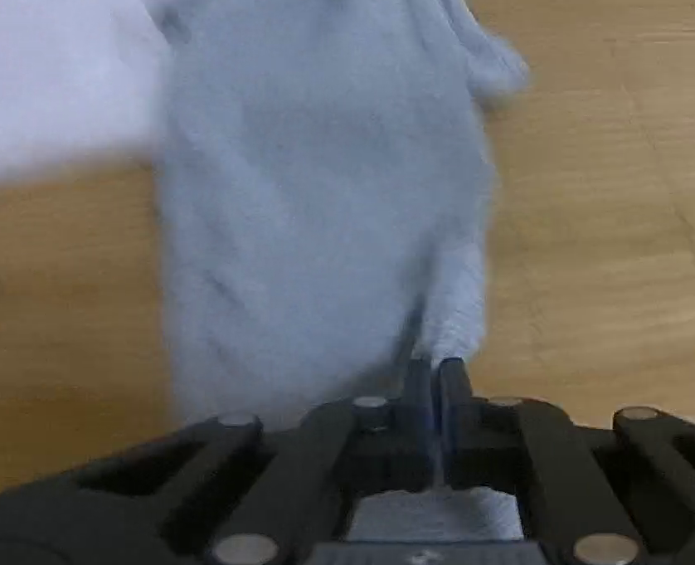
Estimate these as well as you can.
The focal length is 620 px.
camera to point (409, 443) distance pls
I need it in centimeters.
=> Approx. 9.9 centimeters.
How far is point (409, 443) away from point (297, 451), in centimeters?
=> Approx. 2.2 centimeters.
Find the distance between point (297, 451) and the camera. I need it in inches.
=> Approx. 3.4 inches.
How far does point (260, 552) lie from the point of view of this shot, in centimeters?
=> Approx. 5.9 centimeters.
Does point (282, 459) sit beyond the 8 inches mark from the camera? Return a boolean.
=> False
